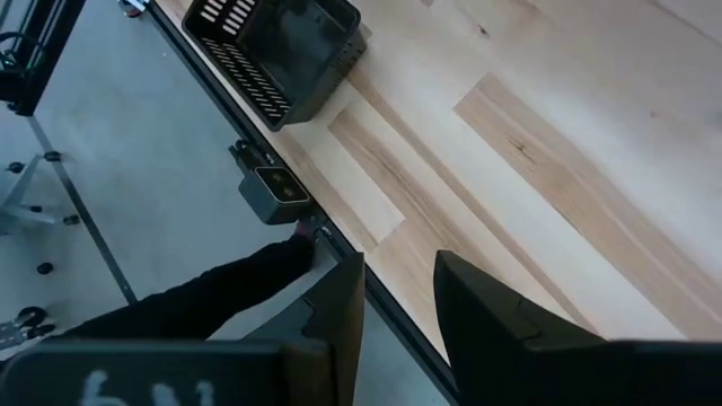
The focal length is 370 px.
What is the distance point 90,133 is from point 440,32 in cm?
258.0

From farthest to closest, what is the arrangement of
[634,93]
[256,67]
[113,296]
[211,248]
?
[113,296]
[211,248]
[256,67]
[634,93]

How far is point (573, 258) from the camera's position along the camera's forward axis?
0.262m

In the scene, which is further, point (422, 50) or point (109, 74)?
point (109, 74)

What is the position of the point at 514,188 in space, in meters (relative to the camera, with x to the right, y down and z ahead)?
(0.117, -0.012, 0.278)

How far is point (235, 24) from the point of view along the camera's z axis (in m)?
0.383

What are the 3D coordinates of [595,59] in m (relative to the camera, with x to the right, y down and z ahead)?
(0.163, -0.101, 0.252)

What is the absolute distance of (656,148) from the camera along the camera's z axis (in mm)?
239

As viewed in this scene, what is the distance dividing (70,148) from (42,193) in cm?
49.6

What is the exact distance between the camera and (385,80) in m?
0.321

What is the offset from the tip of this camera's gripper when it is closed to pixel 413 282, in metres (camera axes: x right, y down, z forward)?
(0.035, 0.050, 0.207)

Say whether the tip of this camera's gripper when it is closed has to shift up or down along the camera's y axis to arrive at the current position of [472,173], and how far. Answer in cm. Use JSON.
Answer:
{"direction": "up", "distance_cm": 4.3}

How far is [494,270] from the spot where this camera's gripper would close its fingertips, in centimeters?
20.4

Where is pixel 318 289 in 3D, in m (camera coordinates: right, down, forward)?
(-0.009, 0.019, 0.079)

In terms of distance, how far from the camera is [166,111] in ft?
6.120

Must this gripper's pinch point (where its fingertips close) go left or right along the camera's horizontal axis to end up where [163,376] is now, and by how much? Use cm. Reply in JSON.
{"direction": "left", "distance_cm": 2.9}

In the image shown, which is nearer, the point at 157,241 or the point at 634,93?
the point at 634,93

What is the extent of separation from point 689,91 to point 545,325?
10.27 inches

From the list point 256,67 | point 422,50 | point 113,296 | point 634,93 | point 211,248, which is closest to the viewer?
point 634,93

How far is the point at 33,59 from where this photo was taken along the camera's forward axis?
0.554 meters

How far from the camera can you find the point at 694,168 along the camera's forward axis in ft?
0.757

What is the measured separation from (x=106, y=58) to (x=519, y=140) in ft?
8.336

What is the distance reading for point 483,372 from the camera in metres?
0.071

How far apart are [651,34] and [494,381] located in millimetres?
279

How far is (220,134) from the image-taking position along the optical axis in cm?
166.3

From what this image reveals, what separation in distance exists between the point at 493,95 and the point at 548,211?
0.098 metres

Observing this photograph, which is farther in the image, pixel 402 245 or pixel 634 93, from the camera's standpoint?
pixel 402 245
